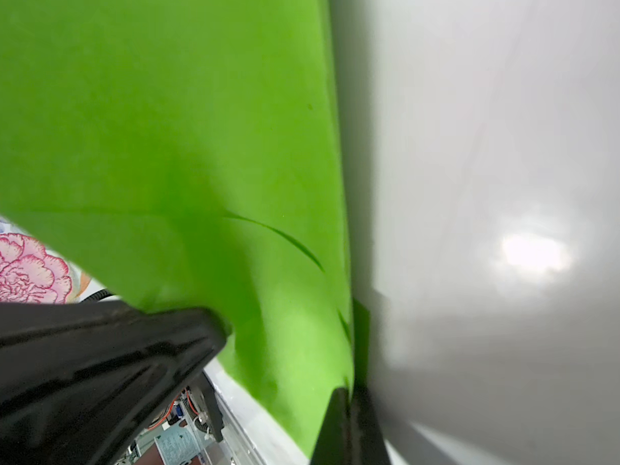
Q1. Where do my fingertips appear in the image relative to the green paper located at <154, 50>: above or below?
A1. Below.

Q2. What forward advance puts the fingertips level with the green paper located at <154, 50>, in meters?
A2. Around 0.011 m.

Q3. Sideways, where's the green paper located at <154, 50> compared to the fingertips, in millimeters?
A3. Left: 36 mm.

